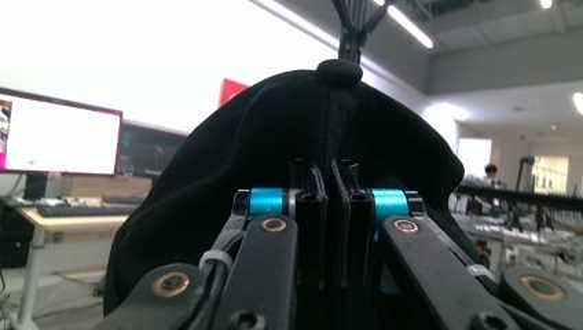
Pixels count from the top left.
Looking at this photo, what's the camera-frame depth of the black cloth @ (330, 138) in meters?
0.12 metres
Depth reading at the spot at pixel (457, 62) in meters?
4.99 metres
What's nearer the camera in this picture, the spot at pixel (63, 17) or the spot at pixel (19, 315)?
The spot at pixel (19, 315)
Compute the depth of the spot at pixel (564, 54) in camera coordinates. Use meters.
4.03 metres
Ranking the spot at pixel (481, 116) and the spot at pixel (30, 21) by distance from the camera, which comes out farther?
The spot at pixel (481, 116)
